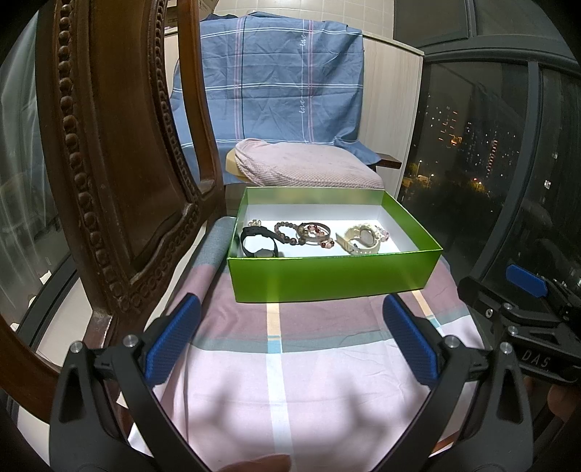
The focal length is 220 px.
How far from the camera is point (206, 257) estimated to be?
279mm

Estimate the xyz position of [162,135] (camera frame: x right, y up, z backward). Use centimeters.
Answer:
(-14.2, 10.6, -20.2)

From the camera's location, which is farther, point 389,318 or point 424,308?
point 424,308

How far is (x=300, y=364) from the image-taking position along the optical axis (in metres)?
0.197

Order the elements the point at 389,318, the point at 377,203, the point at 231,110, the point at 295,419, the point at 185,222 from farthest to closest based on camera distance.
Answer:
the point at 231,110, the point at 377,203, the point at 185,222, the point at 295,419, the point at 389,318

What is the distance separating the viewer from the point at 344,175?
0.468m

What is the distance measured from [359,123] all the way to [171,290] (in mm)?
1119

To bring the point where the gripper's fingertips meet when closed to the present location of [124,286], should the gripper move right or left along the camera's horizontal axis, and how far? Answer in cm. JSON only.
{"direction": "left", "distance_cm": 13.1}

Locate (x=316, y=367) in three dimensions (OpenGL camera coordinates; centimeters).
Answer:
(2.7, -13.8, -19.4)

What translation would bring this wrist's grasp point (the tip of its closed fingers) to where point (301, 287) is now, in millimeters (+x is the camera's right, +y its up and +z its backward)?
(13, -31, -123)

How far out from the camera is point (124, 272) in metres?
0.138

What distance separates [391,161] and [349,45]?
24.69 inches

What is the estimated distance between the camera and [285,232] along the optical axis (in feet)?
1.311

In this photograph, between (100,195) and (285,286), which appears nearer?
(100,195)

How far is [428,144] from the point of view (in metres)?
0.985

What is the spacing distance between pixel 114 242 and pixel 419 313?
0.347m

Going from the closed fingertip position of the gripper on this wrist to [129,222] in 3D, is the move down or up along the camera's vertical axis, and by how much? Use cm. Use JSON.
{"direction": "up", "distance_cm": 4.2}

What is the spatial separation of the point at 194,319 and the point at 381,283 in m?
0.240

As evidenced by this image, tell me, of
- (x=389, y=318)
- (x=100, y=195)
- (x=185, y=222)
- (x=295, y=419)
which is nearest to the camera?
(x=389, y=318)

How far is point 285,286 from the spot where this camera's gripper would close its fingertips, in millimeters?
124

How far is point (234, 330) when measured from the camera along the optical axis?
227 millimetres

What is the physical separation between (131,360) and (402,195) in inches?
57.48

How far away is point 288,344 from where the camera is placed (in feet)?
0.712

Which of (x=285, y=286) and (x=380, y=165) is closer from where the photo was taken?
(x=285, y=286)

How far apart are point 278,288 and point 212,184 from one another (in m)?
0.200

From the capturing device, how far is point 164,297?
7.43 inches

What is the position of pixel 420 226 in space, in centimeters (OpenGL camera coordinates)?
(19.8, 0.6, -29.9)
